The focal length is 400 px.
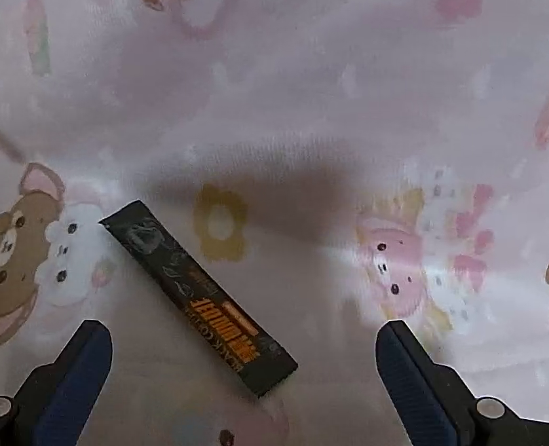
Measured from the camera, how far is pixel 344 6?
3.77 inches

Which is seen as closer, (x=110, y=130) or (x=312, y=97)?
(x=312, y=97)

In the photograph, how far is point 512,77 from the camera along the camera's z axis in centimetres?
10.1

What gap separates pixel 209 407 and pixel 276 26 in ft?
0.404

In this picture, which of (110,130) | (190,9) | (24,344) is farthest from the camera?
(110,130)

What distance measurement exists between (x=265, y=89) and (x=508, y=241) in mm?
120

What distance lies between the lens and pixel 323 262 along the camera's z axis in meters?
0.167

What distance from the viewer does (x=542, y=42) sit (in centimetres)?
9.1

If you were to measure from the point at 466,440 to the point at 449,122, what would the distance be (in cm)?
9.2

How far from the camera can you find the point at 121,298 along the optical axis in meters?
0.147

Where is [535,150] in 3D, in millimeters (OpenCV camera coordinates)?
(94, -25, 120)

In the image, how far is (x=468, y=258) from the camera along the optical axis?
0.161 meters

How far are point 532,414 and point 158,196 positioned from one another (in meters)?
0.193

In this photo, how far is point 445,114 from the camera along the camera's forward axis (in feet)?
0.375

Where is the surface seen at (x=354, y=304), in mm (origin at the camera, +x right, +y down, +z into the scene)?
(33, 33, 158)

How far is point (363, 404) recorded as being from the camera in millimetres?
134

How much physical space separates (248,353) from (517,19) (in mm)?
138

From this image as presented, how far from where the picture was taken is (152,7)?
105 millimetres

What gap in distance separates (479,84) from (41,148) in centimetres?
18.9

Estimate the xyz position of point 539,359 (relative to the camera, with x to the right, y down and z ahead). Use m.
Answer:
(0.124, 0.063, 0.149)

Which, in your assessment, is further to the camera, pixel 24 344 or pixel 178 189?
pixel 178 189

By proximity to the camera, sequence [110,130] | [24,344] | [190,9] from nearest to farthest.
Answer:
[190,9] < [24,344] < [110,130]

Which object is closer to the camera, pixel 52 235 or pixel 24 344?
pixel 24 344
